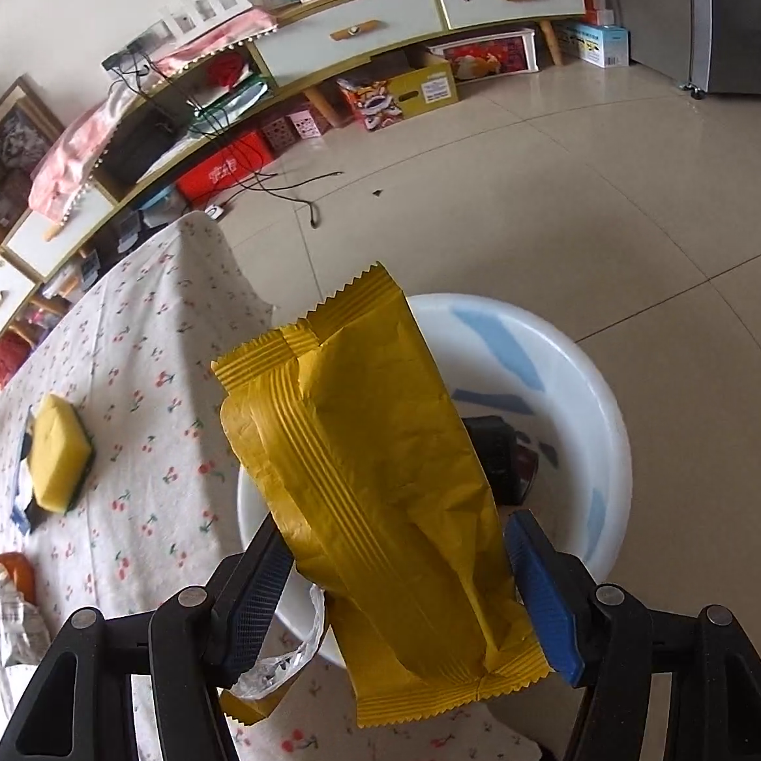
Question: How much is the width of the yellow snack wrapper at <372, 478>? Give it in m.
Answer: 0.053 m

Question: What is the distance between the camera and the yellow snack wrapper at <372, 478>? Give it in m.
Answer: 0.091 m

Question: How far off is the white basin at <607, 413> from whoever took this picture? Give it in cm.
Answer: 15.7 cm

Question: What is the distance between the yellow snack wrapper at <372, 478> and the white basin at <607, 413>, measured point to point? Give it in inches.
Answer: 4.6 in

